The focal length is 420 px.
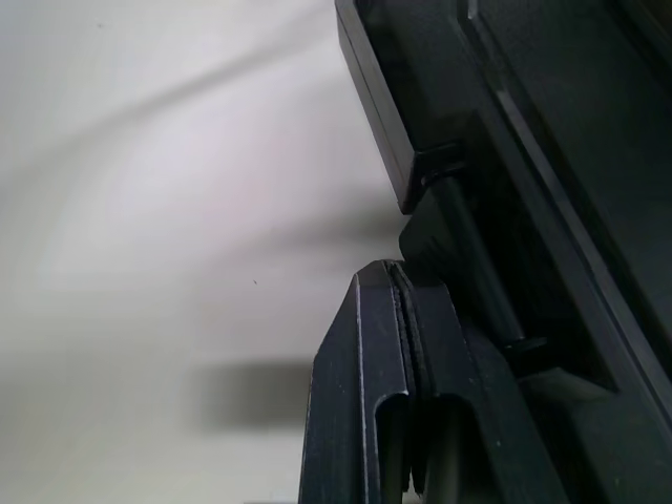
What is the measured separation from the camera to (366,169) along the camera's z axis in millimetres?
115

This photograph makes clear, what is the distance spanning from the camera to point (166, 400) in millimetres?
99

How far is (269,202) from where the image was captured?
11.5cm

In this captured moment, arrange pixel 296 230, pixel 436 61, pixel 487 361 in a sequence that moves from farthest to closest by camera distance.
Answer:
pixel 296 230 → pixel 436 61 → pixel 487 361

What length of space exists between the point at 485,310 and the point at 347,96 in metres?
0.081

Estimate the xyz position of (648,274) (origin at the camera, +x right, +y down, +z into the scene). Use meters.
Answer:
(0.051, 0.004, 0.065)

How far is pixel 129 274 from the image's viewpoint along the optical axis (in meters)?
0.111

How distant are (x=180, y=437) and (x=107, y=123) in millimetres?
97

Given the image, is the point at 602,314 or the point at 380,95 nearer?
the point at 602,314

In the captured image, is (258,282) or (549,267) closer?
(549,267)

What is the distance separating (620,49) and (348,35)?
0.205 ft

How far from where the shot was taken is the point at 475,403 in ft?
0.190

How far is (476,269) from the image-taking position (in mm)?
73

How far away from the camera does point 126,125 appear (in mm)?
129

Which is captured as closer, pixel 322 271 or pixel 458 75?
pixel 458 75

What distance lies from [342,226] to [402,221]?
0.016 meters

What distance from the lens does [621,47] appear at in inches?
3.02

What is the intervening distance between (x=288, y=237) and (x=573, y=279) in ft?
0.221

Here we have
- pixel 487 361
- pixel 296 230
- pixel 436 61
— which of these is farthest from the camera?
pixel 296 230

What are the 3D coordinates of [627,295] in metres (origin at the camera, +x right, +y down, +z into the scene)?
(0.047, 0.007, 0.064)

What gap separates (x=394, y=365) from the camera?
62 millimetres

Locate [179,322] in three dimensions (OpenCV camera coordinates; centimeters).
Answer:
(-3.8, 1.8, 10.5)

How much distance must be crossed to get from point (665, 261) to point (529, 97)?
37 millimetres
